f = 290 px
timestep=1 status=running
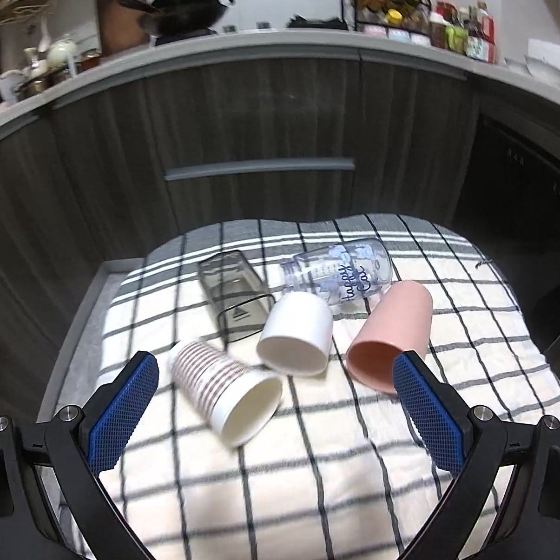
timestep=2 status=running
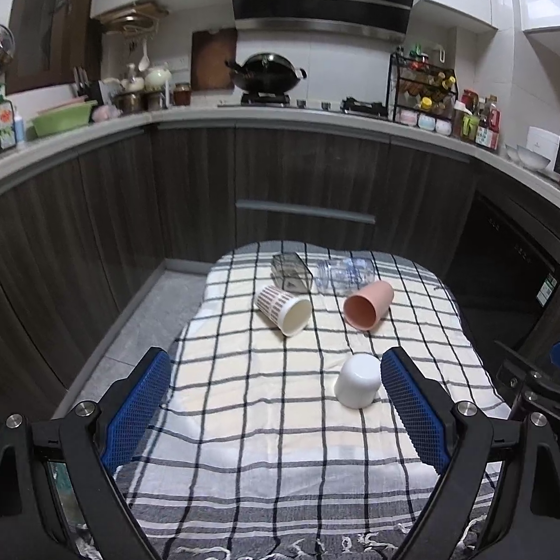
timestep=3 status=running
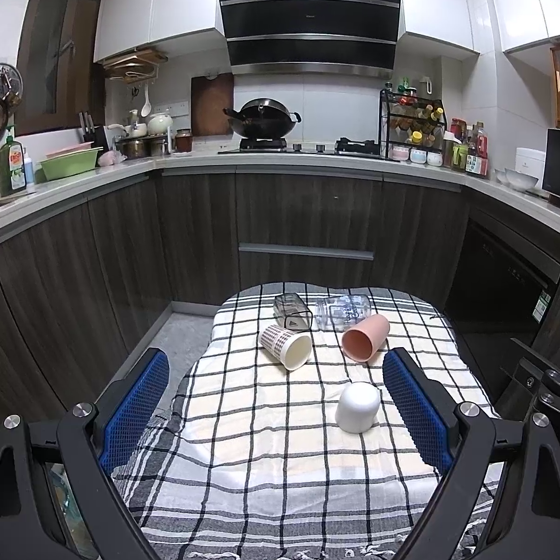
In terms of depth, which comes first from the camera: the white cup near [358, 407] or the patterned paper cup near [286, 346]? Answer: the white cup
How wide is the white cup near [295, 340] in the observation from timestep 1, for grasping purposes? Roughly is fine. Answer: 63mm
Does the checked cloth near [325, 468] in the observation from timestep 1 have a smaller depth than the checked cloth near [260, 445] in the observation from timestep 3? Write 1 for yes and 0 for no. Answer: 1
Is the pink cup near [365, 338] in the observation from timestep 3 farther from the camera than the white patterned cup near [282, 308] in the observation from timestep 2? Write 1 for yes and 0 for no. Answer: 1
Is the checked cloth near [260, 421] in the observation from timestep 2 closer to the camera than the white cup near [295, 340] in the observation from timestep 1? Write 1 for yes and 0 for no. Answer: 0
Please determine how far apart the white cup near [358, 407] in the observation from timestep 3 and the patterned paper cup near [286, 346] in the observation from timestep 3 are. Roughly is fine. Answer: 177mm
